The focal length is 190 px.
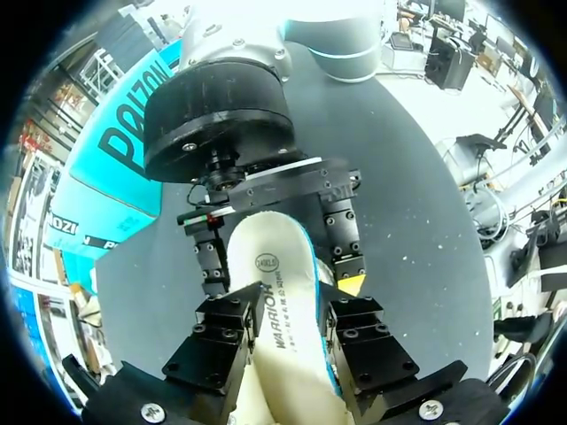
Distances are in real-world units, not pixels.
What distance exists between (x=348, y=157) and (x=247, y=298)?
168 mm

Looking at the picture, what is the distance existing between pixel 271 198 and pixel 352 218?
0.05 meters

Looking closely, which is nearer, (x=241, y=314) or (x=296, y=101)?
(x=241, y=314)

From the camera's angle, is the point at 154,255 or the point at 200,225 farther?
the point at 154,255

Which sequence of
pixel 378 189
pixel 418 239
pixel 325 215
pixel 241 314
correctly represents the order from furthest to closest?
pixel 378 189 → pixel 418 239 → pixel 325 215 → pixel 241 314

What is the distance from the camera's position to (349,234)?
115mm

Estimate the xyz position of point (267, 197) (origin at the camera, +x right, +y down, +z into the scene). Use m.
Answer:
(-0.013, -0.012, 0.108)

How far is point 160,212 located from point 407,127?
0.35 metres

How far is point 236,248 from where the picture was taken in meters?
0.12

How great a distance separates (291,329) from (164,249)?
19.8 cm

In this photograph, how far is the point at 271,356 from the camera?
10.0 cm

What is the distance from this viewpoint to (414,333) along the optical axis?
12.1cm

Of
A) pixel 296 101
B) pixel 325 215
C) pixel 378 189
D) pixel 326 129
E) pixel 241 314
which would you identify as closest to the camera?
pixel 241 314

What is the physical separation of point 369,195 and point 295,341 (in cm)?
14.3

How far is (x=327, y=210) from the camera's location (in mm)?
116

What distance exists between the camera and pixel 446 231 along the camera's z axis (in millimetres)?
140

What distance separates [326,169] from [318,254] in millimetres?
85

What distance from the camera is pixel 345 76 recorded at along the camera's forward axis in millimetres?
199

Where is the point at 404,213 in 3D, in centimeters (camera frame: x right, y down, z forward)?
(11.1, -0.4, 15.6)

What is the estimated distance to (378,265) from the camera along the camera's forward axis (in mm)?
149

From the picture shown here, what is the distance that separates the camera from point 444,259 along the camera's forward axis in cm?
13.3

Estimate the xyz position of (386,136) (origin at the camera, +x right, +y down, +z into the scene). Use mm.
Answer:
(115, -96, 184)
